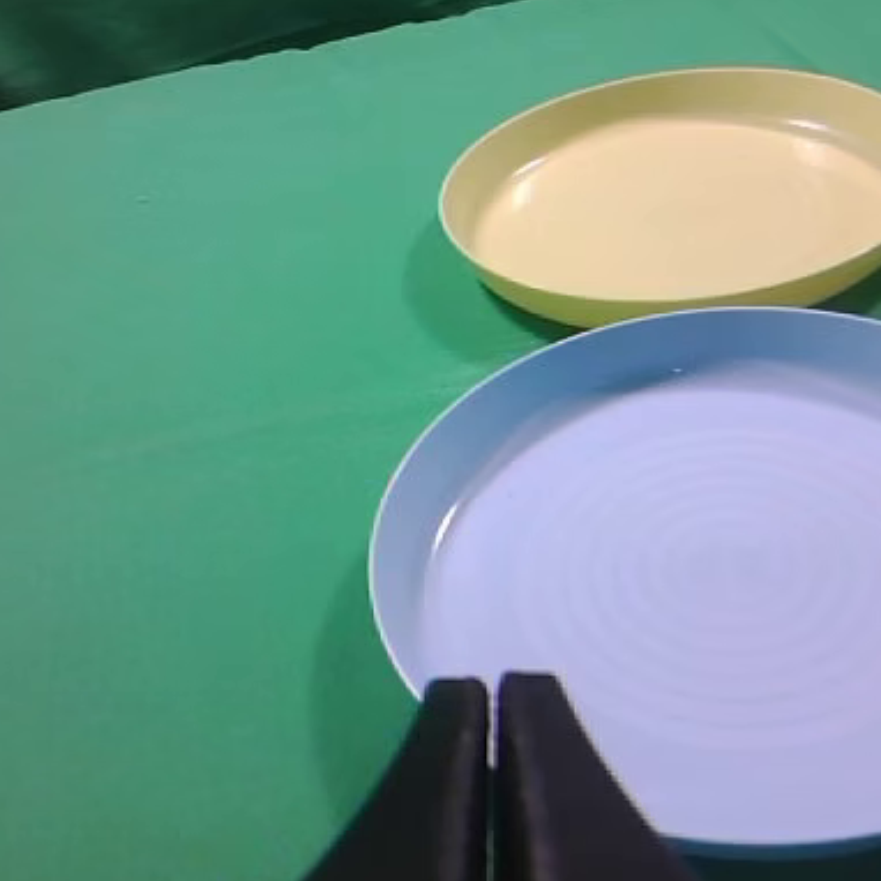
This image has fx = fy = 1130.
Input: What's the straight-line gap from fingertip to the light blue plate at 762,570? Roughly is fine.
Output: around 8 inches
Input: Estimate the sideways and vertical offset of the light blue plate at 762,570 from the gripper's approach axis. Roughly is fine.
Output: 3 inches to the right, 3 inches down
